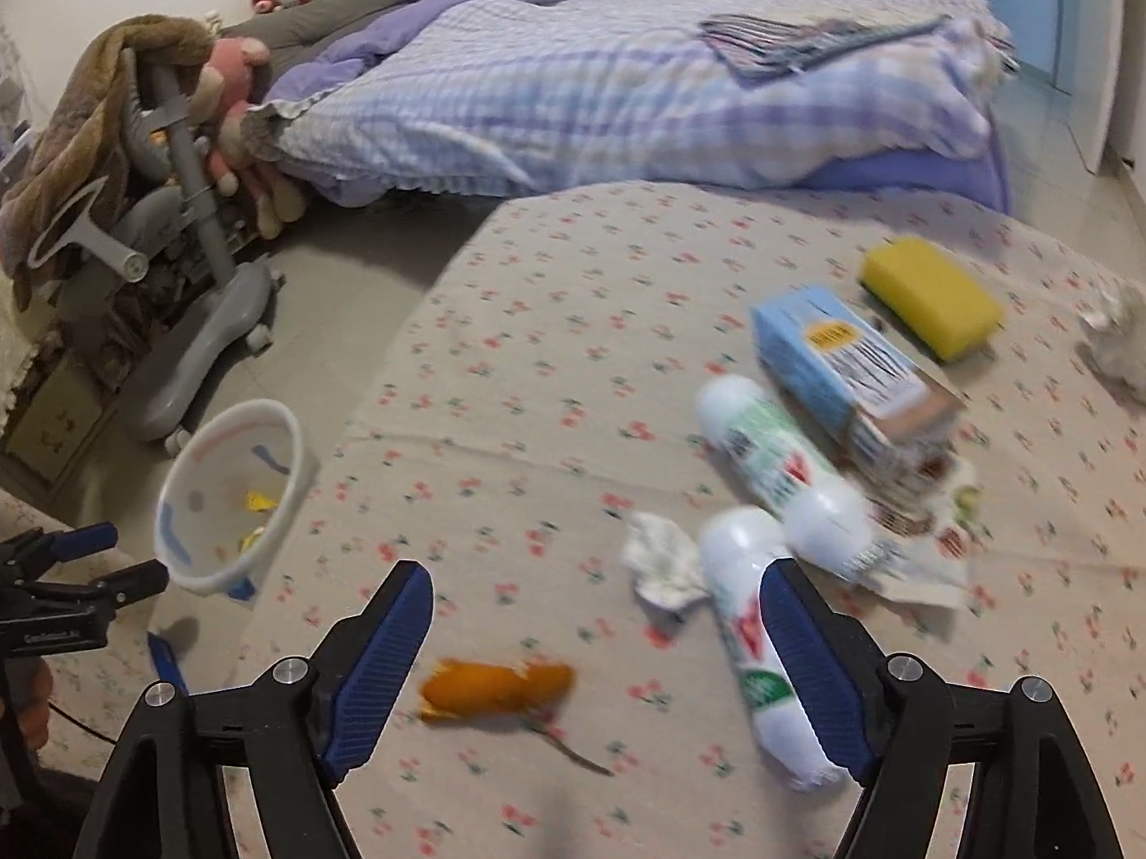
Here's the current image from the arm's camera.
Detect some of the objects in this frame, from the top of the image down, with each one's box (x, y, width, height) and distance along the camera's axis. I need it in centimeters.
- folded striped cloth: [700, 14, 245, 66], 35.1 cm
- yellow sponge: [860, 237, 144, 125], 24.4 cm
- white plastic bottle: [697, 375, 202, 207], 18.2 cm
- white trash bin: [154, 399, 162, 204], 39.0 cm
- white plastic bottle: [699, 507, 147, 285], 18.8 cm
- crumpled white tissue: [622, 513, 88, 101], 20.8 cm

